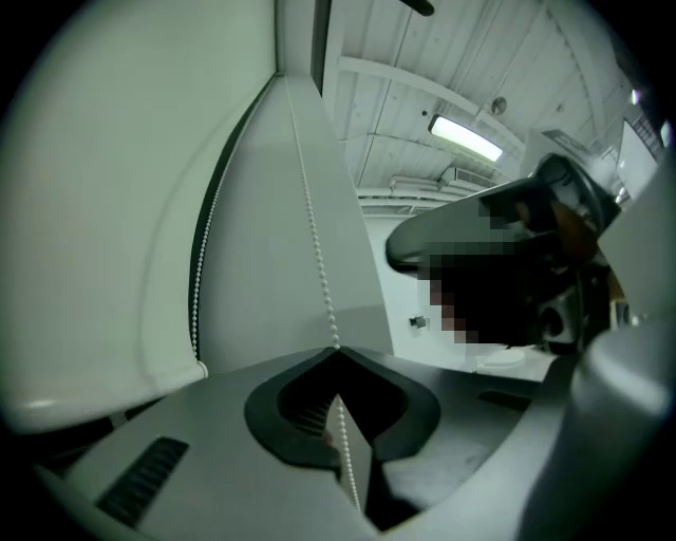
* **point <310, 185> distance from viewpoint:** 24.3 cm
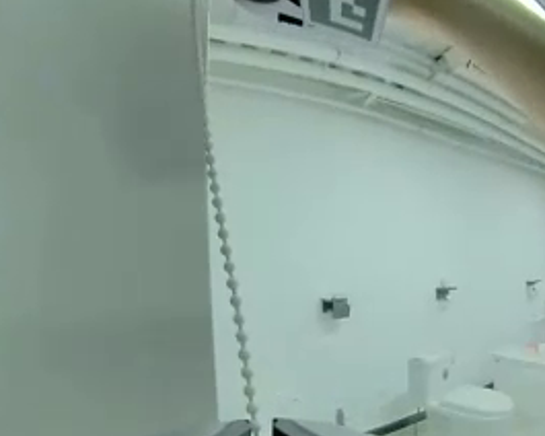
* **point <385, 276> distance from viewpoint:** 219.6 cm
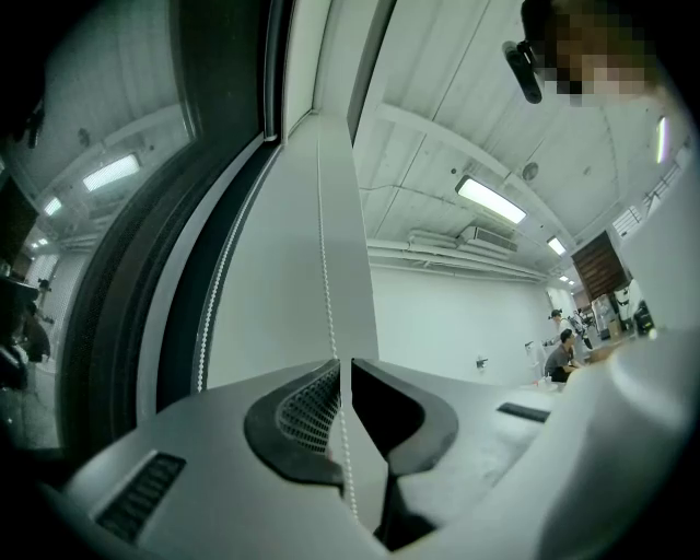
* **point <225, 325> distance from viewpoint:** 19.6 cm
